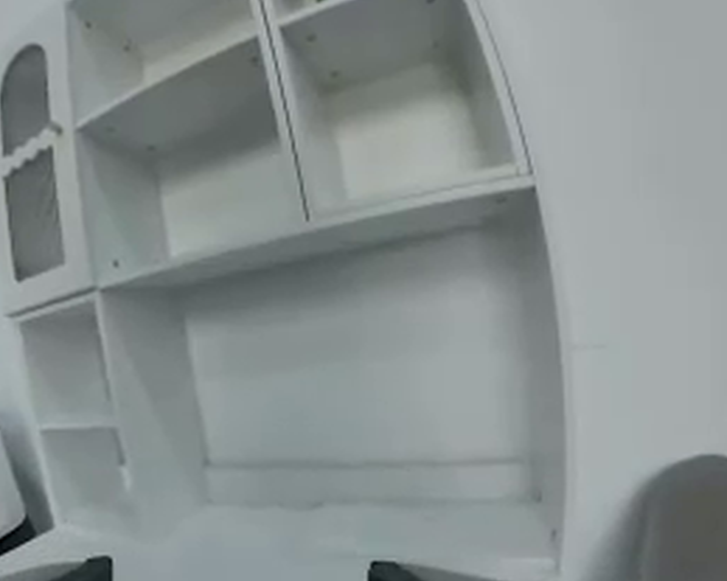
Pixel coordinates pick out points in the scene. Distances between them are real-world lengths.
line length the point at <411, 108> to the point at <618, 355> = 57.2 centimeters
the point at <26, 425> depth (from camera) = 103.8 centimeters
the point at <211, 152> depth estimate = 89.8 centimeters
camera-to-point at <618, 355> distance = 74.6 centimeters
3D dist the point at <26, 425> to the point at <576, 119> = 164.9 centimeters
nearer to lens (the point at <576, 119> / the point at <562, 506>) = the point at <562, 506>
